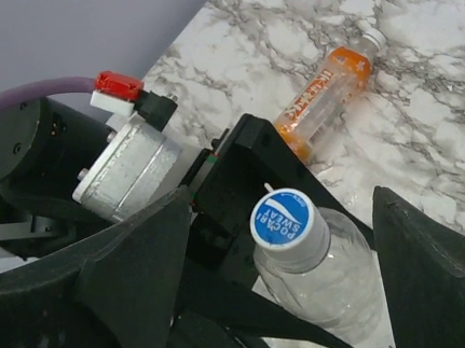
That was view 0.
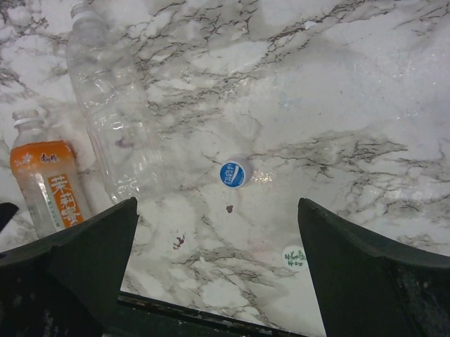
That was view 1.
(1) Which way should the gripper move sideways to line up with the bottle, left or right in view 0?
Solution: right
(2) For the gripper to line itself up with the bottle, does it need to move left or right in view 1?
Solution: left
